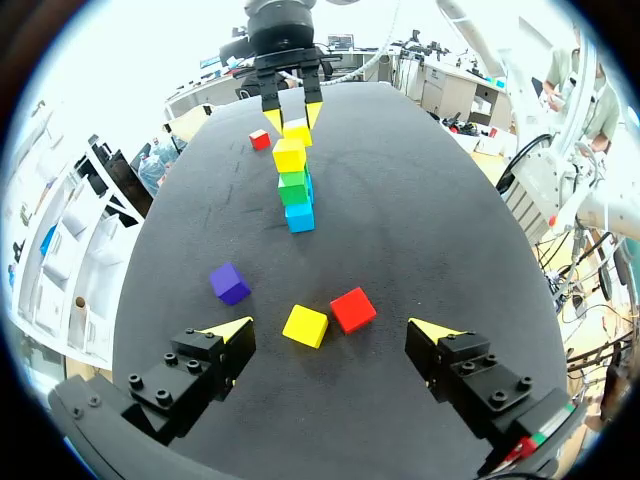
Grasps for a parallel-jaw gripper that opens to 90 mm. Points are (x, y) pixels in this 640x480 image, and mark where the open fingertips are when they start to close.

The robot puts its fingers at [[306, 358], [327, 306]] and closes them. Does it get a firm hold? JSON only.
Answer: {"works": false, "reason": "blocked"}

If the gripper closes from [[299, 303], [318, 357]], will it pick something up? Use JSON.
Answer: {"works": true}

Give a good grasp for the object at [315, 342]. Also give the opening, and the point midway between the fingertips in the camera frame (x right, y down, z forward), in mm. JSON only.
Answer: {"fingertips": [[284, 319], [335, 339]], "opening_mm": 54, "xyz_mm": [-20, 81, 189]}

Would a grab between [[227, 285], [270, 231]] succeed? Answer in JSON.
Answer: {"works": false, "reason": "finger_hits_object"}

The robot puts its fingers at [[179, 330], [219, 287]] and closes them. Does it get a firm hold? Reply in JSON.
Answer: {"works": false, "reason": "finger_hits_object"}

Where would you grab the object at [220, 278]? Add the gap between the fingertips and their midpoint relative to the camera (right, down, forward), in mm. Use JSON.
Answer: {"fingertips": [[216, 300], [251, 273]], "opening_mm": 54, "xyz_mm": [-108, 48, 216]}

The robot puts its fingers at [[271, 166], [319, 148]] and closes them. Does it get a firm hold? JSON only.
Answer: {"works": true}

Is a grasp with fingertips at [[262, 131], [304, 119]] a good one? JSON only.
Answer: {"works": false, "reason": "off_balance"}

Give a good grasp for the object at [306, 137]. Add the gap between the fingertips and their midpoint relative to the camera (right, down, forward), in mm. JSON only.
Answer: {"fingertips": [[269, 171], [316, 160]], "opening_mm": 57, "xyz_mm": [-44, -95, 238]}

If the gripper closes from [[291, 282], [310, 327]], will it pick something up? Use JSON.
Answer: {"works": false, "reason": "misses"}

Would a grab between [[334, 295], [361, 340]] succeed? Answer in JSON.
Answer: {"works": true}

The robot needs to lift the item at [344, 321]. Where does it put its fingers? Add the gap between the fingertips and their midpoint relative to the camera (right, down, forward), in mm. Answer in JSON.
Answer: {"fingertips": [[349, 281], [354, 352]], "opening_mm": 73, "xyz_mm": [22, 68, 194]}

